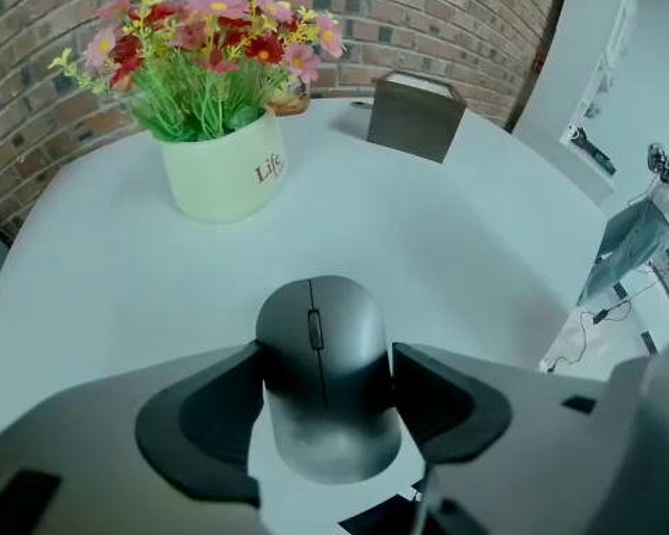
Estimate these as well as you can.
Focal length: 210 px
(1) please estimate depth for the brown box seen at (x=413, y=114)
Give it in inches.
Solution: Roughly 9.4 in.
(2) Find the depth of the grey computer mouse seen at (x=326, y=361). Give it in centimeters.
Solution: Roughly 10.3 cm.
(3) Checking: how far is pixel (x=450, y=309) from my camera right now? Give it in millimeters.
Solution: Roughly 157 mm.
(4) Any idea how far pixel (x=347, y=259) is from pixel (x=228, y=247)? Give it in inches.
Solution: Roughly 4.0 in.
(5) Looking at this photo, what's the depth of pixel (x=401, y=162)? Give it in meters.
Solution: Roughly 0.271 m.
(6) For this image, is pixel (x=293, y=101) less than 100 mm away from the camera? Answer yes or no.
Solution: No.
